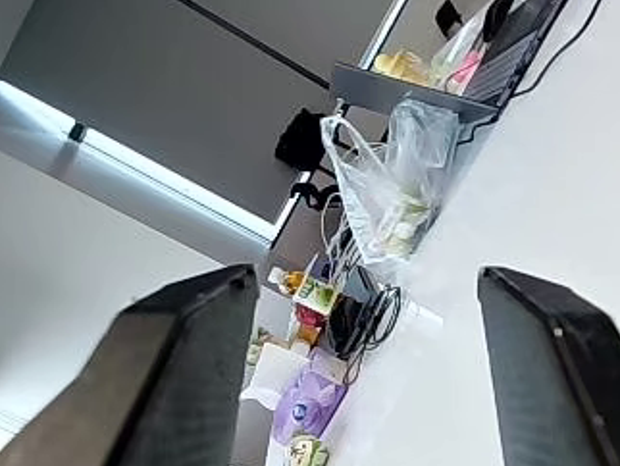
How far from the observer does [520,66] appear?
78.5cm

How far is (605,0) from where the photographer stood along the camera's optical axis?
609mm

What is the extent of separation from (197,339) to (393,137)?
82.1 cm

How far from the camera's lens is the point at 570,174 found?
1.543ft

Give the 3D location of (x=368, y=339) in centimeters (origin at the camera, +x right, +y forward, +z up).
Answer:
(8.5, 82.9, -15.4)

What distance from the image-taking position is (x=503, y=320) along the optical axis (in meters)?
0.086

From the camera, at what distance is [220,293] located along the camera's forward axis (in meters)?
0.087

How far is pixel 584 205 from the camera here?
0.418 m

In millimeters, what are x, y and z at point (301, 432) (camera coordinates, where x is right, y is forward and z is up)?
(-11, 786, -271)

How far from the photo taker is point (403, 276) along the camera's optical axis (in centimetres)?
84.9

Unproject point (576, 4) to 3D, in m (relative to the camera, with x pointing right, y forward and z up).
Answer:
(0.334, 0.708, 0.287)

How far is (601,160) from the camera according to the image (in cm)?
43.1

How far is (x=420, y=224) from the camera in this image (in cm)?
83.1
